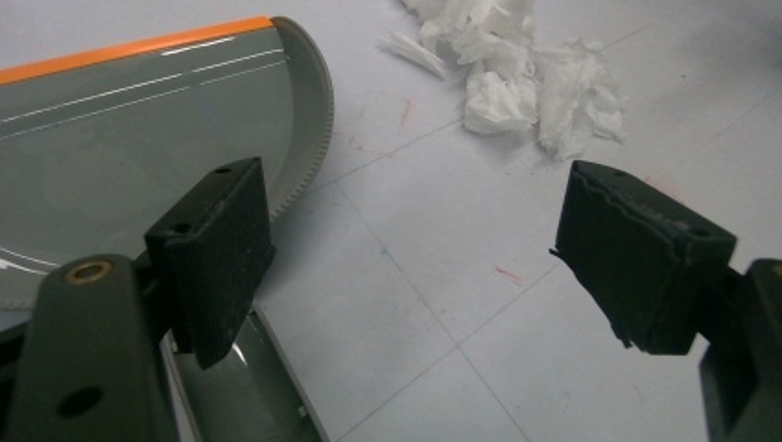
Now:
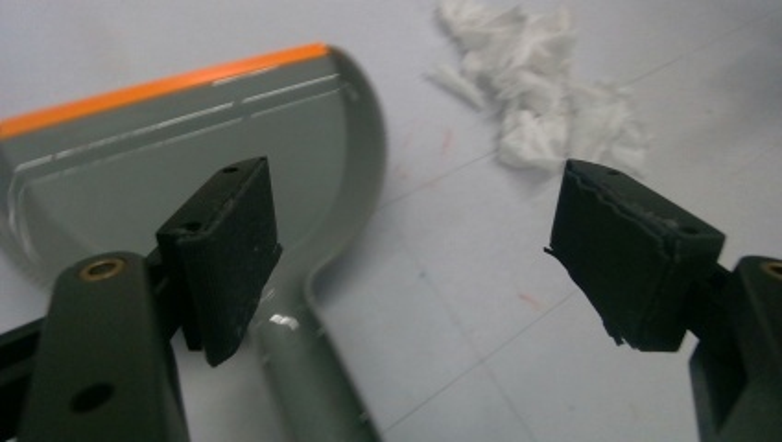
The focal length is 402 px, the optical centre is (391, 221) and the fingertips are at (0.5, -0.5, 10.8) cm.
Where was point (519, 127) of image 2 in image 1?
[483, 89]
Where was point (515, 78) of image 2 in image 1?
[476, 38]
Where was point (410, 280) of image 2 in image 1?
[369, 259]
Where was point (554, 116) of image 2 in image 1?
[521, 79]
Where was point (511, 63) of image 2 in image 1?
[470, 23]
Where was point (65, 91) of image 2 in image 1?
out of view
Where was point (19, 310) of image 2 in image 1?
out of view
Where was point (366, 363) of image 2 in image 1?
[318, 356]
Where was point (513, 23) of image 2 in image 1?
out of view
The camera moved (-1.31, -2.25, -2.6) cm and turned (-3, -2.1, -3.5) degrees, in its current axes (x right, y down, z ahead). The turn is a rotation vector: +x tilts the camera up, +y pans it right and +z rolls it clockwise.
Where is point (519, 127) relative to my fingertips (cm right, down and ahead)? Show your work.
Match in image 1: (483, 89)
Lens distortion: small
With the camera's turn undone = (483, 89) rotated by (3, 2.1, 3.5) degrees = (509, 70)
Parallax in y = 70 - 127 = -57 px
Pixels from centre = 70 - 221 = -151 px
Depth = (focal length * move down - pixels from centre * move ahead) / parallax = (402 * (-2.25) - (-151) * (-2.6)) / (-57) = (-904.5 - 392.6) / (-57) = -1297.1 / (-57) = 22.8 cm
Right of the camera = (x - centre x) * depth / focal length = (519 - 391) * 22.8 / 402 = 7.3 cm
Down from the camera = (y - centre y) * depth / focal length = (127 - 221) * 22.8 / 402 = -5.3 cm
Offset = (right, down, depth) - fingertips = (7.3, -5.3, 22.8) - (0.5, -0.5, 10.8) = (6.8, -4.8, 12.0) cm
Between the fingers? no
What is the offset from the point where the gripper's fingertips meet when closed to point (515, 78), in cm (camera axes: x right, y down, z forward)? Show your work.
Match in image 1: (476, 38)
Lens distortion: small
With the camera's turn undone = (476, 38) rotated by (3, 2.1, 3.5) degrees = (506, 16)
Parallax in y = 16 - 78 = -62 px
Pixels from centre = 16 - 221 = -205 px
Depth = (focal length * move down - pixels from centre * move ahead) / parallax = (402 * (-2.25) - (-205) * (-2.6)) / (-62) = (-904.5 - 533) / (-62) = -1437.5 / (-62) = 23.2 cm
Right of the camera = (x - centre x) * depth / focal length = (515 - 391) * 23.2 / 402 = 7.2 cm
Down from the camera = (y - centre y) * depth / focal length = (78 - 221) * 23.2 / 402 = -8.3 cm
Offset = (right, down, depth) - fingertips = (7.2, -8.3, 23.2) - (0.5, -0.5, 10.8) = (6.7, -7.8, 12.4) cm
Between the fingers? no
